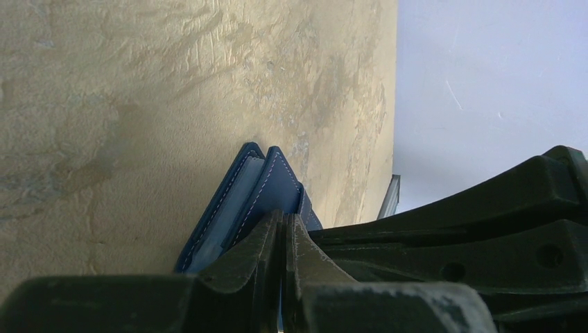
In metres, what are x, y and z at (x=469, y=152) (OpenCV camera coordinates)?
(0.324, -0.031, 0.562)

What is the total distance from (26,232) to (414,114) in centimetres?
58.3

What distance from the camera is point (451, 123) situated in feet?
1.792

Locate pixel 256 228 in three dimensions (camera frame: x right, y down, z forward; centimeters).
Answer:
(-1.6, 2.3, 11.4)

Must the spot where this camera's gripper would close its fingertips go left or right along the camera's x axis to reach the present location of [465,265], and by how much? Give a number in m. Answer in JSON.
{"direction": "right", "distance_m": 0.073}

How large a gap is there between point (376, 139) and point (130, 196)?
0.374m

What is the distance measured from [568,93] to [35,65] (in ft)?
1.985

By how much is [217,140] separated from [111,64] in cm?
5.4

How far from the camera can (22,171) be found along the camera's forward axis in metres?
0.074

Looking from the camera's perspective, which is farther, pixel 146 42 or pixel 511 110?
pixel 511 110

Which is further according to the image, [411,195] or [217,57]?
[411,195]

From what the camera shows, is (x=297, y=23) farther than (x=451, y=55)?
No

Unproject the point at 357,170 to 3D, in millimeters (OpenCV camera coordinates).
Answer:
(72, 1, 364)

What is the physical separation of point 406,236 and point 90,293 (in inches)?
5.10

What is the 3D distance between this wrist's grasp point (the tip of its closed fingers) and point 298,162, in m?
0.072

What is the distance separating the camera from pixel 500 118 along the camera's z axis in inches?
19.82

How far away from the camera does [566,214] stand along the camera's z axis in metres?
0.105

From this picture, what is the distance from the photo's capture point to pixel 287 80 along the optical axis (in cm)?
18.4

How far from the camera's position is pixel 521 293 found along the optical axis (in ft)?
0.328

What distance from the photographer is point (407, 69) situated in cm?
52.6

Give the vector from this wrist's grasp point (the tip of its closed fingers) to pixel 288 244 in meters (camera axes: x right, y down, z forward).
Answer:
(0.004, 0.001, -0.050)

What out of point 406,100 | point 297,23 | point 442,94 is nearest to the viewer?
point 297,23

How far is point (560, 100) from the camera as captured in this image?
451mm

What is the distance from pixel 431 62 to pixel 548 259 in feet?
1.565

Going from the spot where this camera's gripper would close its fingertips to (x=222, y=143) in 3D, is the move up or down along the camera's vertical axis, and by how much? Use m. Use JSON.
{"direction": "up", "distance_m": 0.036}

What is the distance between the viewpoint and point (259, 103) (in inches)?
6.33

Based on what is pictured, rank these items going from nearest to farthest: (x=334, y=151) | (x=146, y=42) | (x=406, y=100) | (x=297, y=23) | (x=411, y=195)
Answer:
(x=146, y=42) < (x=297, y=23) < (x=334, y=151) < (x=406, y=100) < (x=411, y=195)
